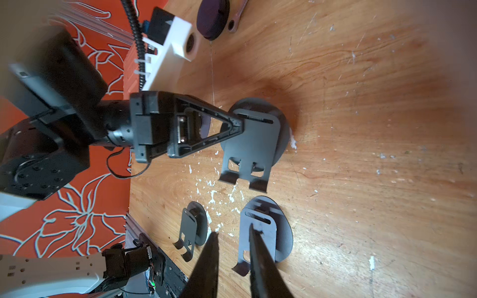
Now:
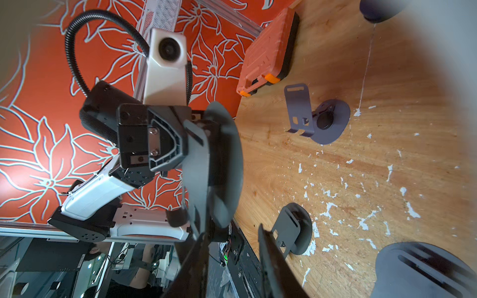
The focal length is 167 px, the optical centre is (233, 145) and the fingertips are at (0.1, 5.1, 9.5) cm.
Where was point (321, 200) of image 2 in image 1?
[207, 191]
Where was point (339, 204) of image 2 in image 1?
[217, 189]
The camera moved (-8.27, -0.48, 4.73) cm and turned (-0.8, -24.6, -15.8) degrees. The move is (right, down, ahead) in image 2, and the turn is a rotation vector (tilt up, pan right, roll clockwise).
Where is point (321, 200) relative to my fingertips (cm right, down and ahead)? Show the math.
In image 1: (207, 191)
Lens distortion: small
Without the rotation = (207, 191) rotated by (0.8, 24.6, 15.8) degrees = (267, 190)
Parallax in x = 267 - 321 = -54 px
Pixels from centre = 267 - 233 = 34 px
Depth = (focal length * move right - pixels from centre * move ahead) / parallax = (167 * (-8.27) - 34 * 4.73) / (-54) = (-1381.09 - 160.82) / (-54) = -1541.91 / (-54) = 28.6 cm
Right of the camera ~ 15.1 cm
Down from the camera ~ 8.8 cm
From the fingertips = (right, down, depth) - fingertips = (15.1, 8.8, 28.6) - (0.1, 5.1, 9.5) = (15.0, 3.7, 19.1) cm
Between the fingers? no
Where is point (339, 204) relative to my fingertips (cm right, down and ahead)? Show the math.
In image 1: (217, 189)
Lens distortion: small
Without the rotation = (217, 189) rotated by (0.8, 24.6, 15.8) degrees = (278, 192)
Parallax in x = 278 - 339 = -61 px
Pixels from centre = 278 - 233 = 45 px
Depth = (focal length * move right - pixels from centre * move ahead) / parallax = (167 * (-8.27) - 45 * 4.73) / (-61) = (-1381.09 - 212.85) / (-61) = -1593.94 / (-61) = 26.1 cm
Right of the camera ~ 16.7 cm
Down from the camera ~ 8.6 cm
From the fingertips = (right, down, depth) - fingertips = (16.7, 8.6, 26.1) - (0.1, 5.1, 9.5) = (16.6, 3.5, 16.6) cm
Between the fingers? no
